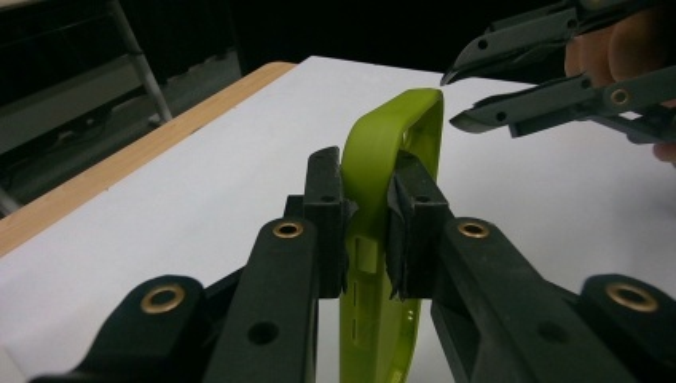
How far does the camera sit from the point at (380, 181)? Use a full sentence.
The distance from the camera to the point at (380, 181) is 4.0 inches.

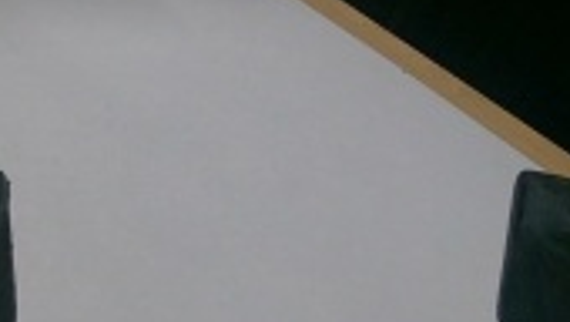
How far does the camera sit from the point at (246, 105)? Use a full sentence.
The distance from the camera to the point at (246, 105) is 14.3 inches.

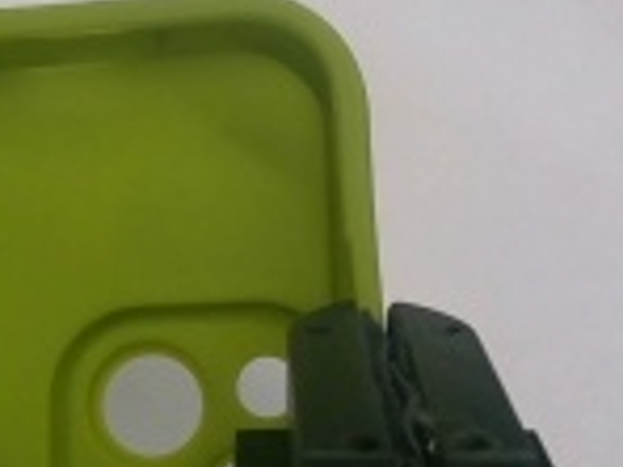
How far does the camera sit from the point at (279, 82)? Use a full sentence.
The distance from the camera to the point at (279, 82) is 5.5 inches.

